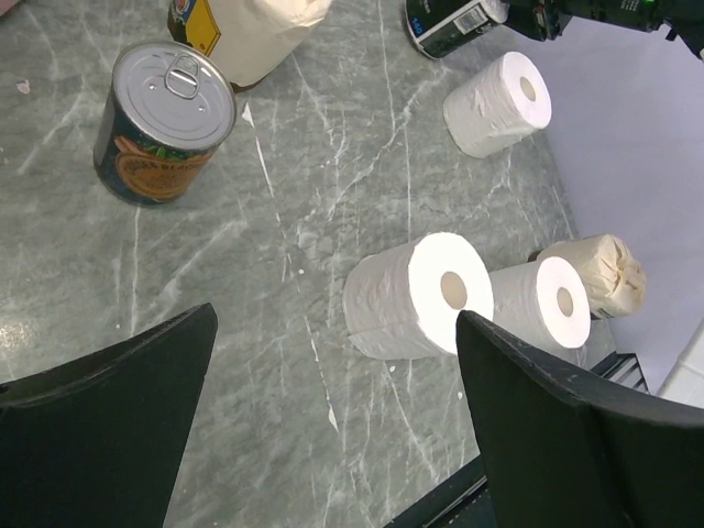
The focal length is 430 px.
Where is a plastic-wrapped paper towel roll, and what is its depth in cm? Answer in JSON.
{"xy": [407, 292], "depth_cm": 35.8}
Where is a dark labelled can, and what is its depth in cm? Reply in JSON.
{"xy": [441, 24], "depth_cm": 56.8}
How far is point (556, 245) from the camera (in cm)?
64.1
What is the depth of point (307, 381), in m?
0.394
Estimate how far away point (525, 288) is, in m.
0.478
